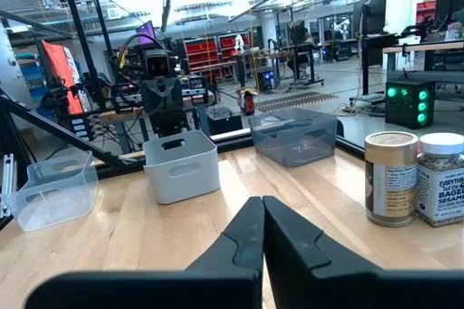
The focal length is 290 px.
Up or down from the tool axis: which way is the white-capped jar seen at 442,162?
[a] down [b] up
[a]
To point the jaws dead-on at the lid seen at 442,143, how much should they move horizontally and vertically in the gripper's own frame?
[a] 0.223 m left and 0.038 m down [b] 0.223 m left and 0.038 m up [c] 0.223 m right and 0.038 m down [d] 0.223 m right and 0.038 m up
[c]
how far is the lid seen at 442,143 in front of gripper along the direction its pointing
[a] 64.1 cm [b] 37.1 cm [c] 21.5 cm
[c]
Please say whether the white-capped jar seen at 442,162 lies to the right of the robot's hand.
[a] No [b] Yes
[b]
